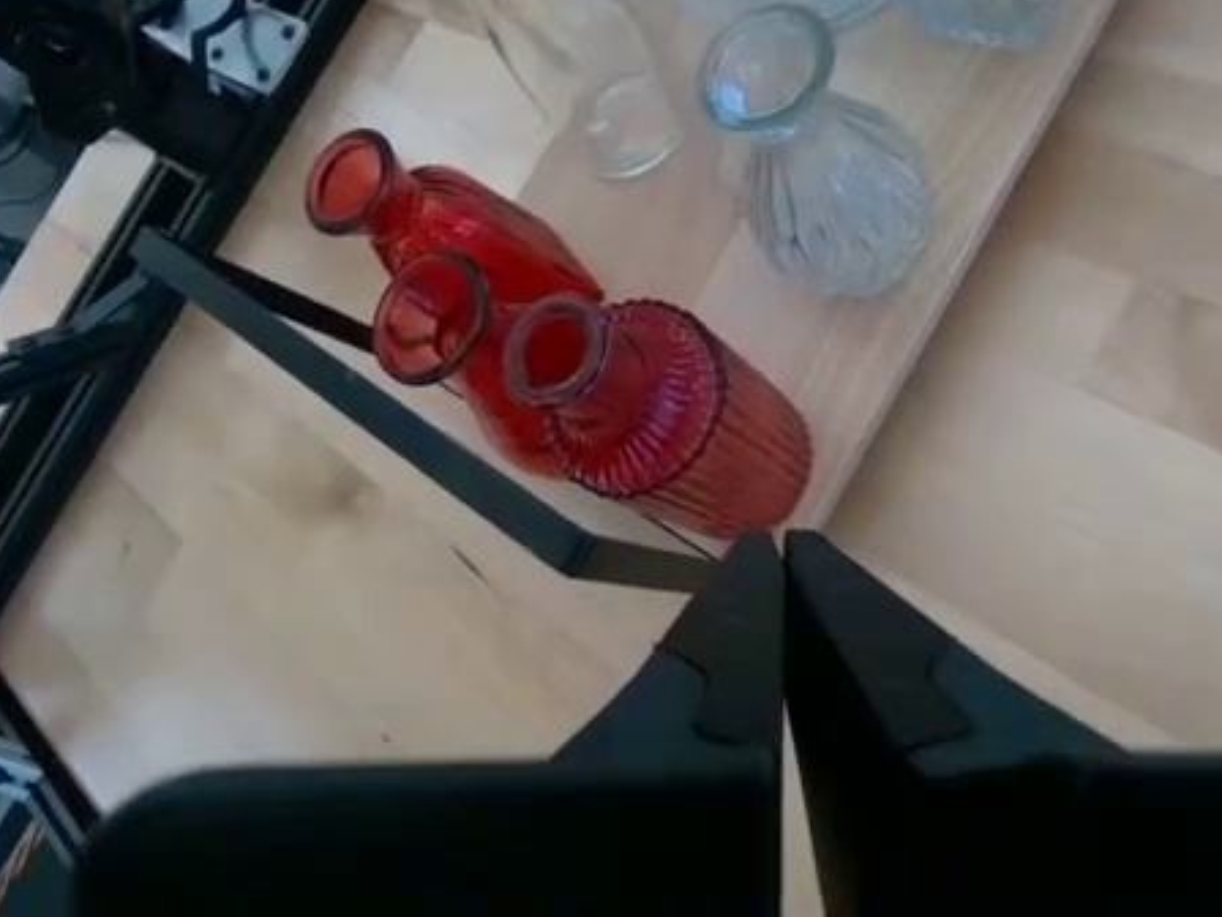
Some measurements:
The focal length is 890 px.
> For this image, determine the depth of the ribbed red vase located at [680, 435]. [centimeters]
25 cm
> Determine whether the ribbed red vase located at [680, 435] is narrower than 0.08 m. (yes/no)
yes
